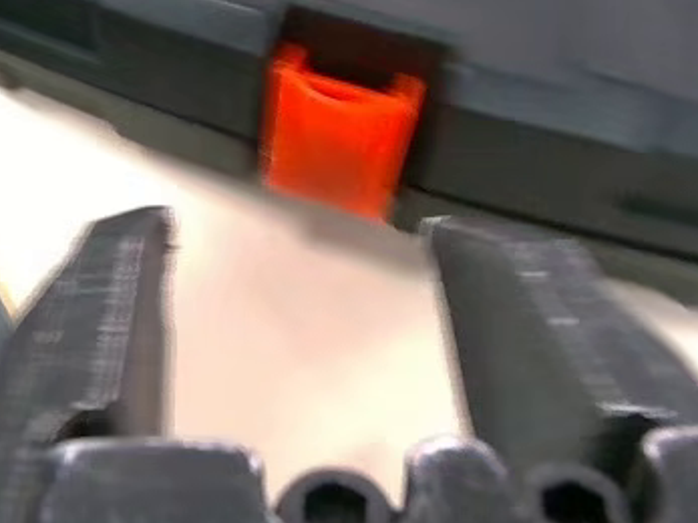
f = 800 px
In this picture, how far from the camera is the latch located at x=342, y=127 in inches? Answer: around 6.3 inches
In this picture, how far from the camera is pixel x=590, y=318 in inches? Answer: around 3.3 inches
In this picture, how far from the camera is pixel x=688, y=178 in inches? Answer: around 6.3 inches
